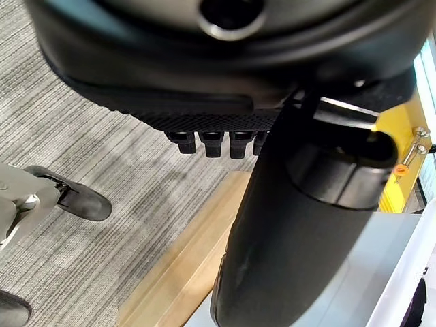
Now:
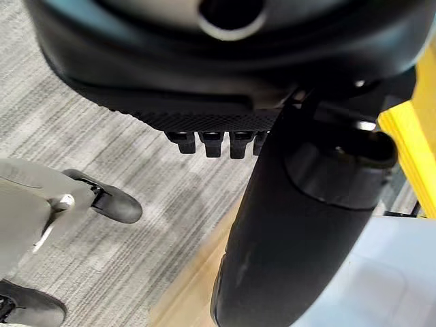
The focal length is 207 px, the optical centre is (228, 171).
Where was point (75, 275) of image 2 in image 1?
[40, 274]
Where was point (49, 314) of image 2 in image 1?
[12, 313]
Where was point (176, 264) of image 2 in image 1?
[147, 261]
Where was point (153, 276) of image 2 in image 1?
[123, 274]
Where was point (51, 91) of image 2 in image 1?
[15, 85]
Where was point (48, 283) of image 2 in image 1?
[11, 282]
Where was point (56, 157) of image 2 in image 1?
[19, 153]
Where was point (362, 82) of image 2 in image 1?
on the gripper
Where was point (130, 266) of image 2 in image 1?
[99, 263]
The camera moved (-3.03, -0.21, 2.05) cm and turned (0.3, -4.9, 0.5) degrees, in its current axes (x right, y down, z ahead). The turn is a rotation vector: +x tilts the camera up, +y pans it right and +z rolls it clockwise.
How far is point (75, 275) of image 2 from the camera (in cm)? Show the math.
In image 1: (40, 274)
Lens distortion: small
With the camera's turn undone = (40, 274) rotated by (-0.3, 4.9, -0.5) degrees = (70, 270)
Disparity in x = 70 - 75 = -5 px, too small to triangulate
Depth by eye: about 49.4 cm
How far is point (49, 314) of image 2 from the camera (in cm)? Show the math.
In image 1: (12, 313)
Lens distortion: too large to triangulate
Depth by eye: about 45.2 cm
